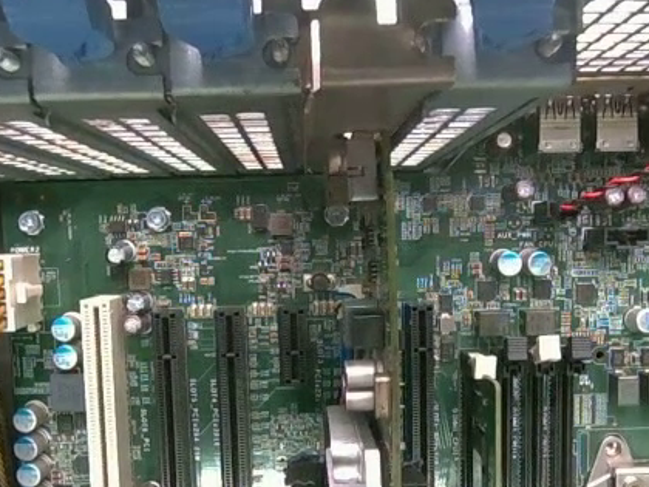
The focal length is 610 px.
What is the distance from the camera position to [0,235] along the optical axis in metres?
0.204

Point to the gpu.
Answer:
(359, 484)

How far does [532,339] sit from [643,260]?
5.1 centimetres

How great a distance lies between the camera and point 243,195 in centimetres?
20.2

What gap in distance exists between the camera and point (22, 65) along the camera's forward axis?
0.092 metres

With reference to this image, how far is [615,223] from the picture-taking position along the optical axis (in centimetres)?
20.3

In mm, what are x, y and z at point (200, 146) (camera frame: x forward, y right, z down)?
(142, -29, -22)

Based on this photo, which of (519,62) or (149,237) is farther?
(149,237)

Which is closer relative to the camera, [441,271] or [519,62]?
[519,62]

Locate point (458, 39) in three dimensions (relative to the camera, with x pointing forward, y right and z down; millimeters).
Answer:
(94, 20, -31)

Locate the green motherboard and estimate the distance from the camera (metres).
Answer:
[265,260], 0.202 metres

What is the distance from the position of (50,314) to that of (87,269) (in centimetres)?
2.0

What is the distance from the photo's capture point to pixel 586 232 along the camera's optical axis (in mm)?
204

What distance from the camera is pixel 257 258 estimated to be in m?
0.202

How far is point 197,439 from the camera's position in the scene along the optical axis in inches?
7.90

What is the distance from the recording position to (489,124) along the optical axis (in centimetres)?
12.9

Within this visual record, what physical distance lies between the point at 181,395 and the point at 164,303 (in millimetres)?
31

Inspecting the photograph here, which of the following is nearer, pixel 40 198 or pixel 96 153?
pixel 96 153

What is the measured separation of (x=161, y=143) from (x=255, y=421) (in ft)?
0.347
